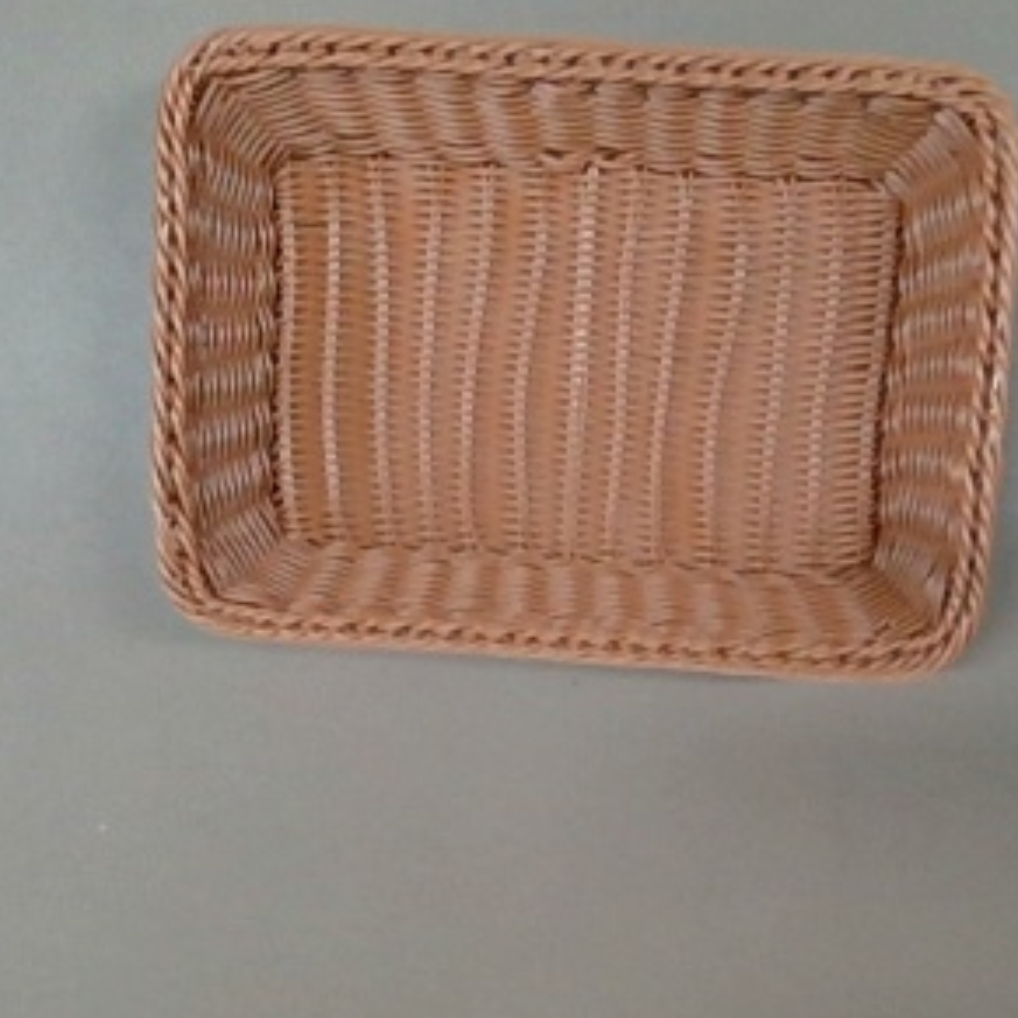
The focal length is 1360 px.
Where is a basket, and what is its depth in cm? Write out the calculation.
Pixel: (575, 348)
Edges: (154, 326), (1006, 378)
Size in pixels = sqrt((1006 - 154)^2 + (378 - 326)^2) = 854 px
Real size ≈ 34.4 cm
Depth = focal length * real size / size in pixels = 1360 * 34.4 / 854 = 54.8 cm
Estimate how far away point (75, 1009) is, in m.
0.660
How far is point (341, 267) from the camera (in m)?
0.600
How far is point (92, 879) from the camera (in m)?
0.650
